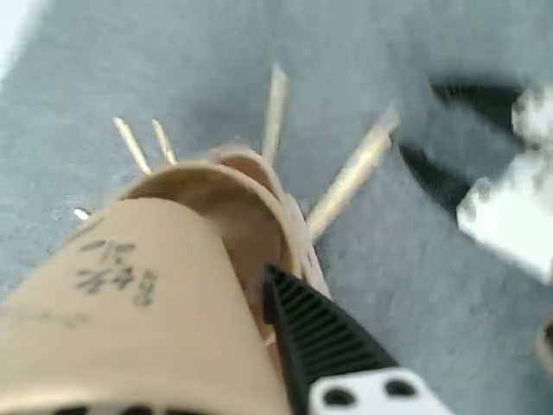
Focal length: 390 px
- i need the depth for the point at (282, 111)
Give it in cm.
- 31.0 cm.
- Report the point-to-point distance between the point at (282, 111) and the point at (383, 209). Give it in cm.
- 10.8 cm.
- What depth would a depth sensor at the camera report for the point at (383, 209), in cm?
- 29.2 cm.
- For the point at (395, 399) and the point at (448, 275), which is farther from the camera?
- The point at (448, 275).
- What is the direct line distance between the point at (448, 275) and the point at (405, 57), in cm?
- 16.3 cm.
- Quick one: depth of the point at (374, 277), in cm?
- 29.0 cm.
- The point at (501, 148) is how far from the camera, in cm?
- 28.4 cm.
- I want to know how far the point at (405, 57) is from the camera. Give it in cm.
- 29.5 cm.
